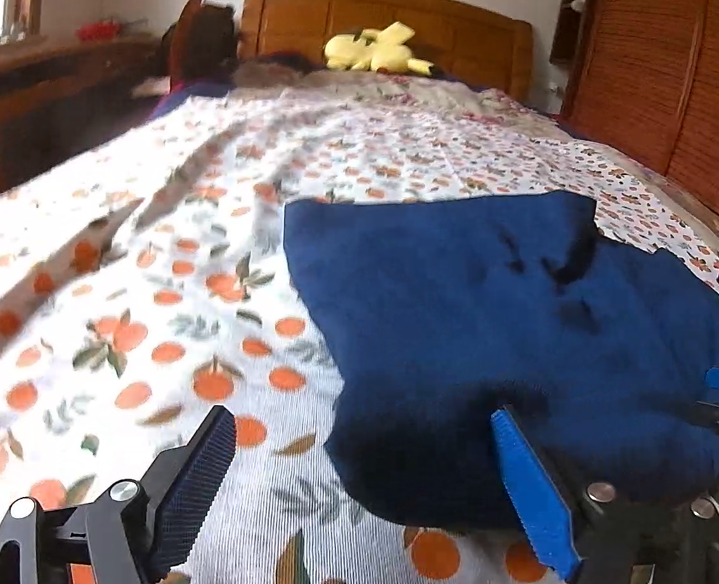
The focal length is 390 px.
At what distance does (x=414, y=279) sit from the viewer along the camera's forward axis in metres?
0.277

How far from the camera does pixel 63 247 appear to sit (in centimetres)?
26.2

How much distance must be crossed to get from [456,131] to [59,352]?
3.085ft

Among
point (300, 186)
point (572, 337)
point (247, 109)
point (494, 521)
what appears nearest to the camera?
point (494, 521)

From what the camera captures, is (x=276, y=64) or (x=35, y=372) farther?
(x=276, y=64)

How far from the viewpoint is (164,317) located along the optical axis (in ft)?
0.754

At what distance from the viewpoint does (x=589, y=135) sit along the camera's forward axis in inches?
55.20

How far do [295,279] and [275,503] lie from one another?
0.173 meters

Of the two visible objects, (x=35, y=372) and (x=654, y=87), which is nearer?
(x=35, y=372)

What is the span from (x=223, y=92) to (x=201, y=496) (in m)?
1.278

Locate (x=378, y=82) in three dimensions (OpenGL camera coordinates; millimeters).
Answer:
(77, 860, -1432)

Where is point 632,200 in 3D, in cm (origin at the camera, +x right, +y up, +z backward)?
(59.1, 20.6, -68.0)

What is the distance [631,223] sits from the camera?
1.903 feet

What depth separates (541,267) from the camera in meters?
0.306

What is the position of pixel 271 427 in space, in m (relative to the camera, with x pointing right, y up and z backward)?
(-0.041, -0.063, -0.171)

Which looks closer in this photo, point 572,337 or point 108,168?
point 572,337

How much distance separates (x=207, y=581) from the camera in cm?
10.0

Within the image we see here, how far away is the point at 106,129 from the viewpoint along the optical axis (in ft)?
3.712

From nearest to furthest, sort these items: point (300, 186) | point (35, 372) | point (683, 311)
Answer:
point (35, 372) < point (683, 311) < point (300, 186)

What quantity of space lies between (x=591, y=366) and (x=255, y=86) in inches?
56.52

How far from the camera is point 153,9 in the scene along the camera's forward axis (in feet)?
4.815

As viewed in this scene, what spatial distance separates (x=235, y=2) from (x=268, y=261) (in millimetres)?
1972

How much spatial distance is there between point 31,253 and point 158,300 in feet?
0.647
